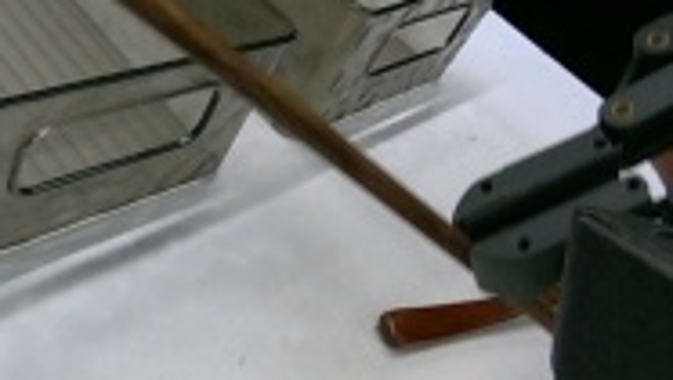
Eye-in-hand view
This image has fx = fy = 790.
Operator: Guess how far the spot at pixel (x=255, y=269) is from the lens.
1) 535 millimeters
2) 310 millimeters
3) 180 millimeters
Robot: 2
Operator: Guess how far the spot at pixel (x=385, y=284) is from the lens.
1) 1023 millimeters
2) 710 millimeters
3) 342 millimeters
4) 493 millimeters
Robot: 3
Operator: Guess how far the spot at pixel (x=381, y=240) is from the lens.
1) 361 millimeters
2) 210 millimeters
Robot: 1
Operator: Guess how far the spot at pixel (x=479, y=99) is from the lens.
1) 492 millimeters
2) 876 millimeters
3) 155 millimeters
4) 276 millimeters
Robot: 1
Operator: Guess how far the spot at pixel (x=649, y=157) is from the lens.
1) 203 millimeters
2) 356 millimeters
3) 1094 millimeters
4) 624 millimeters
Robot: 1
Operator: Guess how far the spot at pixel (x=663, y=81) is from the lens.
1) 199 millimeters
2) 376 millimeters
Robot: 1
